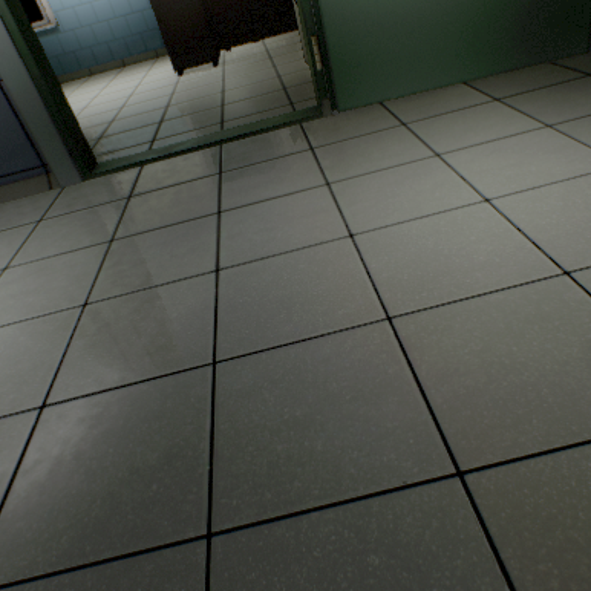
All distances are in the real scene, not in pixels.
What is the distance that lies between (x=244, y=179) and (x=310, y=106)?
1115 millimetres

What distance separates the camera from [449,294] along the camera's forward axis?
4.52 ft

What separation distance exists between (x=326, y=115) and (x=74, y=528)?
258 centimetres

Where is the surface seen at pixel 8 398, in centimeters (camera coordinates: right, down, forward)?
(-85, 30, 145)

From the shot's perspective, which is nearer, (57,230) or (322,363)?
(322,363)

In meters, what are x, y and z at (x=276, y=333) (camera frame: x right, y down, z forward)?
(-0.05, 0.11, 1.42)

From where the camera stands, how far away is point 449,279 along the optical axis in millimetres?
1433

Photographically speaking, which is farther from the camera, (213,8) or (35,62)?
(213,8)

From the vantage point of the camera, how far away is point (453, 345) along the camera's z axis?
1.22 metres

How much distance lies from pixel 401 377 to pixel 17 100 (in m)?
2.70

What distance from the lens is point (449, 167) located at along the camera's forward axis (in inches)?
80.0

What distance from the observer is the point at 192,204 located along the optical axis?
7.68 feet

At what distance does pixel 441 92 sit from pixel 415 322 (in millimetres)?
2064

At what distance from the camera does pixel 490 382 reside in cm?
110

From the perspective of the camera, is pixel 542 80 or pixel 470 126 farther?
pixel 542 80

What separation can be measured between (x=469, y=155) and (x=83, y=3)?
6774 mm

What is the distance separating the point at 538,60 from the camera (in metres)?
2.75

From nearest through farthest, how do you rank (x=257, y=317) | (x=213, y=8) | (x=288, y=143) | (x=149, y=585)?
(x=149, y=585) → (x=257, y=317) → (x=288, y=143) → (x=213, y=8)

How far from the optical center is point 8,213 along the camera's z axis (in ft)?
9.39

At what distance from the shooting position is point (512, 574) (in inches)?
30.9

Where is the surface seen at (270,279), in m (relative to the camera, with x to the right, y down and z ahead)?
(-0.08, -0.05, 1.65)

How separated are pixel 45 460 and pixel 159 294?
2.21 feet

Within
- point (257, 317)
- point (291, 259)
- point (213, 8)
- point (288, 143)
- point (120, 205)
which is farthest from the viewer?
point (213, 8)
